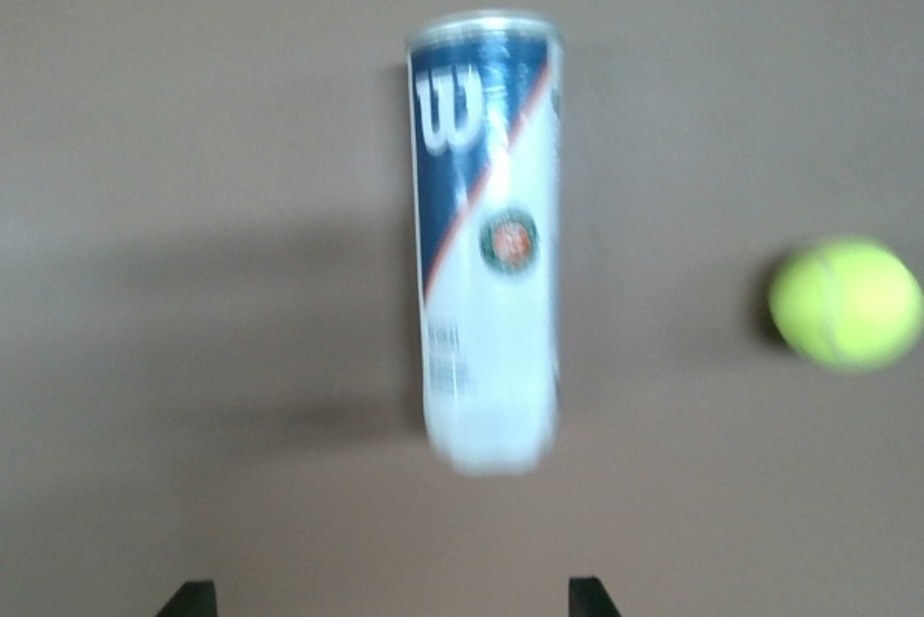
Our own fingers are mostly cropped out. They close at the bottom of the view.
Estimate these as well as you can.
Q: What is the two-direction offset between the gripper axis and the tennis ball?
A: 22.3cm to the right, 7.6cm up
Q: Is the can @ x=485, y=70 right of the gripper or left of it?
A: right
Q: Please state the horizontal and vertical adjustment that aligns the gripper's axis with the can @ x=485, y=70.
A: 3.4cm to the right, 17.3cm up
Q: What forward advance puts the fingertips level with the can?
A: 10.4cm
